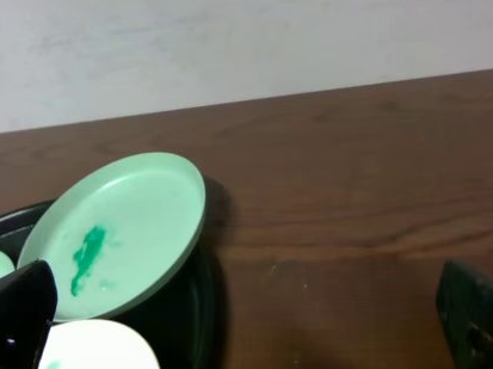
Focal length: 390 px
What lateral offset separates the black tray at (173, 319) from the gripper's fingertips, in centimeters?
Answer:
Lining my fingers up with the black tray at (173, 319) takes a sideways move of 5.0 centimeters left.
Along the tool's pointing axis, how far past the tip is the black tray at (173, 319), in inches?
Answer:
The gripper's remaining advance to be level with the black tray at (173, 319) is 5.3 inches.
